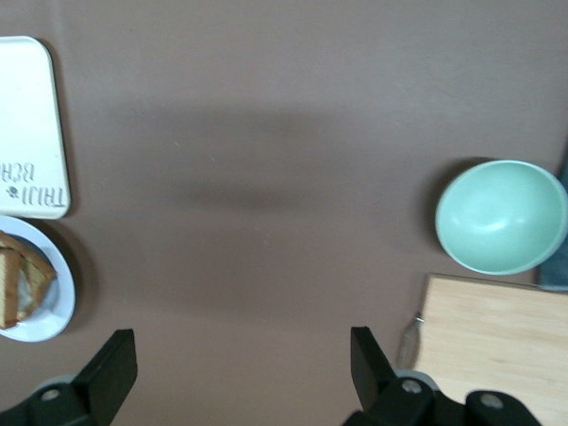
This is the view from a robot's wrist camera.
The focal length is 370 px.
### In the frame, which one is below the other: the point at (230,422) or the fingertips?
In the frame, the point at (230,422) is below the fingertips.

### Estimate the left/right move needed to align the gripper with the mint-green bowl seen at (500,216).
Something like 29.7 cm to the right.

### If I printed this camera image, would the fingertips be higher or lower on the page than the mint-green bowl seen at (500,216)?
The fingertips are lower in the camera image.

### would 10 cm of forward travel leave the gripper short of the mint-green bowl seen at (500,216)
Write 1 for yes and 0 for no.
1

